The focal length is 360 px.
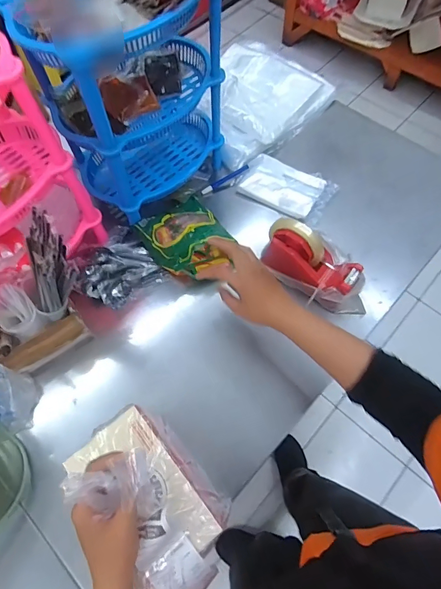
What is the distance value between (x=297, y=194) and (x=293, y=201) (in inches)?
0.71

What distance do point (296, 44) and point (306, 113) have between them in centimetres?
178.6

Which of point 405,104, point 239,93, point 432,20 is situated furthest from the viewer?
point 405,104

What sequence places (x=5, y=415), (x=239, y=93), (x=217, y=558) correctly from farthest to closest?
(x=217, y=558) → (x=239, y=93) → (x=5, y=415)

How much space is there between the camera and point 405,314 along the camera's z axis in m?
1.53

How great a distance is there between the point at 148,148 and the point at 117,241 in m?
0.22

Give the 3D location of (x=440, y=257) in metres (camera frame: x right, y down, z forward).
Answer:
(0.948, -0.160, 1.593)

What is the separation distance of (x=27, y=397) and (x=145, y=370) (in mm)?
199

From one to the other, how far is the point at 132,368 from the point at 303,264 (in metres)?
0.36

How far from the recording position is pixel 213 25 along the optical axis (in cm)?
54.1

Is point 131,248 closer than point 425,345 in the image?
Yes

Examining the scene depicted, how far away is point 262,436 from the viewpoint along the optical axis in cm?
57.1

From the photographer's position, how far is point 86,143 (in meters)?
0.56

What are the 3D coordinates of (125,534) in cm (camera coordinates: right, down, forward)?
(-9.4, 23.7, 35.4)

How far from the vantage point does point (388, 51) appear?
1935mm

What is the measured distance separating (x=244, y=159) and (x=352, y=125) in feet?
1.02

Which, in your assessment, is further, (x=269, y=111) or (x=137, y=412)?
(x=269, y=111)

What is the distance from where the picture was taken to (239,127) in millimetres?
770

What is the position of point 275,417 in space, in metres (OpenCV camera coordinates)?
(0.088, 0.196, 0.582)

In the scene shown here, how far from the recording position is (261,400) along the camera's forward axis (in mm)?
610

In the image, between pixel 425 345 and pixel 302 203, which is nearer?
pixel 302 203

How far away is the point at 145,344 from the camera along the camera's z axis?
69.2 centimetres

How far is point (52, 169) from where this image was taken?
531 mm
